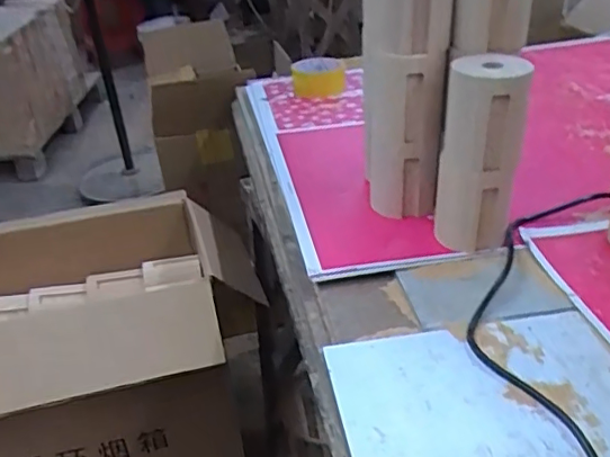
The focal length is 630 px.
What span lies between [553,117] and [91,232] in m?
0.818

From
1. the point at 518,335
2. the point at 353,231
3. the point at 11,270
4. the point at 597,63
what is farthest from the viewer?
the point at 597,63

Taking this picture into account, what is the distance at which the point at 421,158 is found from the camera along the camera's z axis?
739 mm

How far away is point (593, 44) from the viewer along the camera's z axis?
140.6 cm

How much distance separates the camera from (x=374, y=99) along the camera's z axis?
804mm

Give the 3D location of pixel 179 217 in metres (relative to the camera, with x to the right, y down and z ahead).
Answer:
(-0.230, -0.020, 1.154)

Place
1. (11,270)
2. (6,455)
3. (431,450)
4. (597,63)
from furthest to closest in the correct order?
(597,63), (11,270), (6,455), (431,450)

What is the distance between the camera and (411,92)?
72.3cm

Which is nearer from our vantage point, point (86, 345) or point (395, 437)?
point (395, 437)

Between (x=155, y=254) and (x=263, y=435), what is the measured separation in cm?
43.2

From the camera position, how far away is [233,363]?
1548mm

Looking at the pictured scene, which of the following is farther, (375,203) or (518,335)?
(375,203)

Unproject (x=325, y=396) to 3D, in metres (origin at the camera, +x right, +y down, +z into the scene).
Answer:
(0.019, 0.154, 0.576)

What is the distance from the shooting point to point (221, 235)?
3.758ft

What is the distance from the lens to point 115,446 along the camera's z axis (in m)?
0.985

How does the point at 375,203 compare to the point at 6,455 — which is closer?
the point at 375,203

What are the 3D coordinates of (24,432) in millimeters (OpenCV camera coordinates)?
(-415, 302, 932)

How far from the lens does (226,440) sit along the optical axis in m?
1.032

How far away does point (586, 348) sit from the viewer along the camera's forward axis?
57.3cm

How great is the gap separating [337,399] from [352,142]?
57.7cm

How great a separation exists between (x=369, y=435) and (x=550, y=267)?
0.296 m

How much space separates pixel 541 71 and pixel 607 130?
0.345 meters

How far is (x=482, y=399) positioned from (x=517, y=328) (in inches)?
4.01
